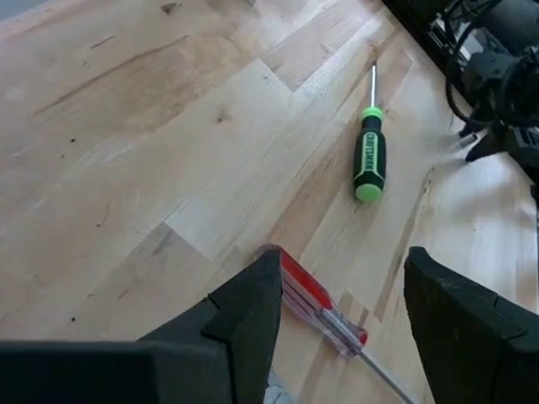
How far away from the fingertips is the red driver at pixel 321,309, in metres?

~0.137 m.

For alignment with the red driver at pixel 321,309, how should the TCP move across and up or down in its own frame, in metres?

0.004 m left / 0.089 m down.

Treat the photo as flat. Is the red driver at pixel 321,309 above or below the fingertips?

Below.

